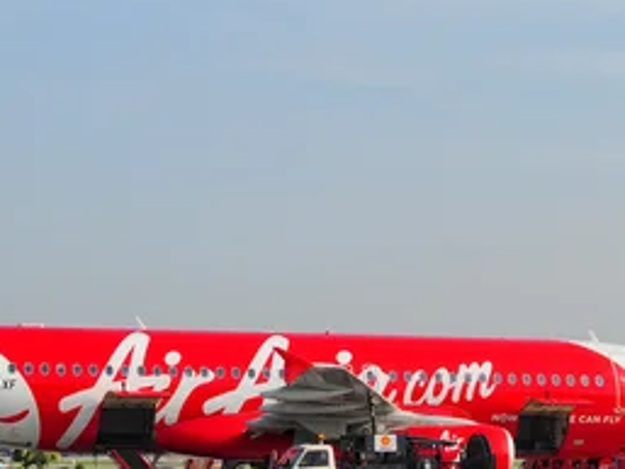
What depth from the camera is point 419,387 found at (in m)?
46.2

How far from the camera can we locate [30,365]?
1655 inches

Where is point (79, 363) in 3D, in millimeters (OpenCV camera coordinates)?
(-5389, 2984, 42463)

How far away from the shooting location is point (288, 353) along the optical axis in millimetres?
44897

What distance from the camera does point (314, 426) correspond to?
4463cm

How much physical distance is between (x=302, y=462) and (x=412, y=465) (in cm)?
259

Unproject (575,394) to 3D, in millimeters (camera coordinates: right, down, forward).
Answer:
(6730, 4132, 48220)

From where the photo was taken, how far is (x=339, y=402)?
43.7 meters

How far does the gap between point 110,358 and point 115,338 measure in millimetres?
566

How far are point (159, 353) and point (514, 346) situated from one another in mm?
9984

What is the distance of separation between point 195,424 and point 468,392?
284 inches

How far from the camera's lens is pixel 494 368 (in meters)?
47.2

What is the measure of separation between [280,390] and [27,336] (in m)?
6.20

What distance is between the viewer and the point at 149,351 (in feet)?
142

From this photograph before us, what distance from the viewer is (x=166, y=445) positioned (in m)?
44.0

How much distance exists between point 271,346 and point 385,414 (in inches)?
126

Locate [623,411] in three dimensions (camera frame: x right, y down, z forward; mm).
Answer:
(8071, 4624, 48891)

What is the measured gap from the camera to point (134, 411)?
43122mm
